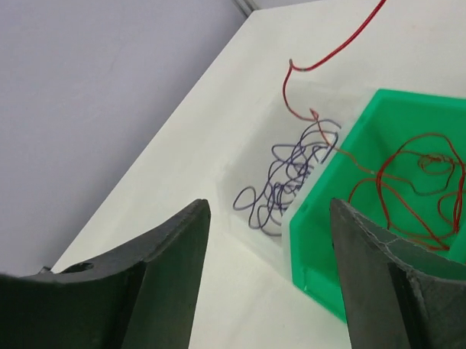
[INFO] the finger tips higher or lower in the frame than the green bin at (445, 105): lower
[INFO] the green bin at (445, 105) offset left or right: 12.9 centimeters to the right
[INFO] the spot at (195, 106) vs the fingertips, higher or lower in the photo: higher
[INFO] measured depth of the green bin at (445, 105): 23.9 centimeters
